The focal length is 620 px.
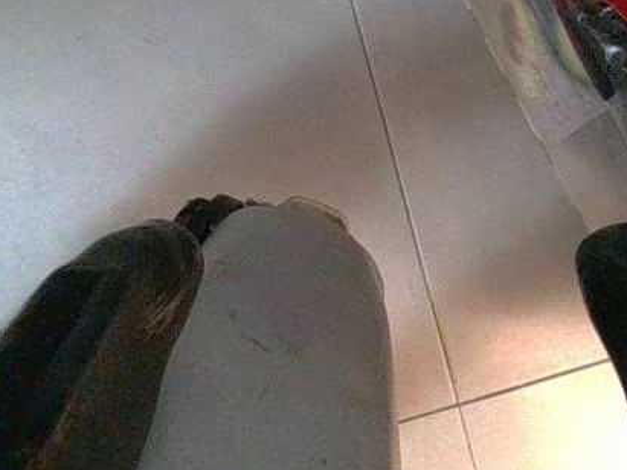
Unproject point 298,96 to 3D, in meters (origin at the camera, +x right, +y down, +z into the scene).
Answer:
(-0.014, -0.125, 0.552)

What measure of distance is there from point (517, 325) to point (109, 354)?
55.1cm

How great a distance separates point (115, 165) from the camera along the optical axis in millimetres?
535

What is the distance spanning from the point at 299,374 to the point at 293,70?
1.536 ft

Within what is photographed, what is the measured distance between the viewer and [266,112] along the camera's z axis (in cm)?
54.9

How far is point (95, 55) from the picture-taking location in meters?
0.53

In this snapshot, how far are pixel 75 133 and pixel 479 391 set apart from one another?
42.5 centimetres

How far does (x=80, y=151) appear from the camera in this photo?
0.53 meters

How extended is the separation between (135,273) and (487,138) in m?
0.53

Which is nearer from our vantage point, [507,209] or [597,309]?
[597,309]

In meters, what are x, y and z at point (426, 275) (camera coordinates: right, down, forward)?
(0.103, 0.036, 0.566)

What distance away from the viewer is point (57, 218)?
0.53 meters

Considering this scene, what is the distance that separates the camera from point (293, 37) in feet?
1.81

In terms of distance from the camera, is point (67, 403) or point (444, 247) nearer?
point (67, 403)

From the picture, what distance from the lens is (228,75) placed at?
54.5 cm

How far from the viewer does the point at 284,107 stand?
1.808 feet

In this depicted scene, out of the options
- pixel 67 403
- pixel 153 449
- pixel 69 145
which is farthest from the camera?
pixel 69 145

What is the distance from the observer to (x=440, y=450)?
0.57 metres

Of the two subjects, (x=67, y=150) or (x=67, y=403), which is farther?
(x=67, y=150)

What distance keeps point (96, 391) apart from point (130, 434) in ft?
0.04

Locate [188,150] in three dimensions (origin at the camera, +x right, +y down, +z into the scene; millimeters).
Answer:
(-109, -74, 541)

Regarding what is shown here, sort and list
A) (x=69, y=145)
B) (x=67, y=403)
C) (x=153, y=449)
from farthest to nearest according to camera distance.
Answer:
1. (x=69, y=145)
2. (x=153, y=449)
3. (x=67, y=403)

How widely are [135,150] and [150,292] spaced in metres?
0.48
